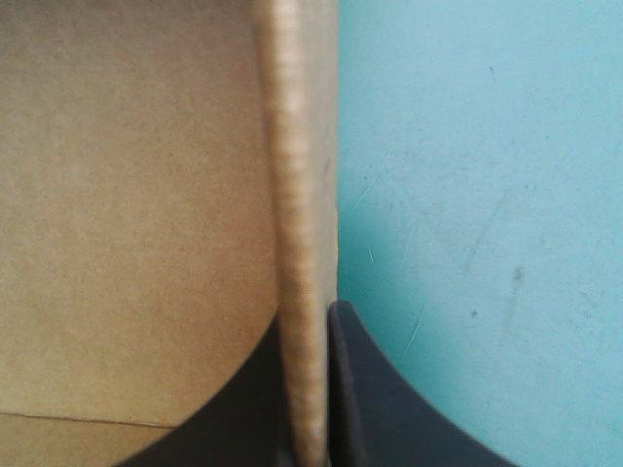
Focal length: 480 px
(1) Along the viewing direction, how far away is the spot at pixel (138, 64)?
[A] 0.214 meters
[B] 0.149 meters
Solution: B
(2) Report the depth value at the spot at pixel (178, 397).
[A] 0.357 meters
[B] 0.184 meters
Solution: B
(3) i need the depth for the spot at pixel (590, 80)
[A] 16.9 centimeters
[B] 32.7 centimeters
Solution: B
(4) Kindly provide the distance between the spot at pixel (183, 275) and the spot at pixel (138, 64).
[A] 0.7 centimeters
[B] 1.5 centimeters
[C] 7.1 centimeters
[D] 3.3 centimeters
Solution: C
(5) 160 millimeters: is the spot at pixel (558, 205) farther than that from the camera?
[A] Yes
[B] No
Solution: A
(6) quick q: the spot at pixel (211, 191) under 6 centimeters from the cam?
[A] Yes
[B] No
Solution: B
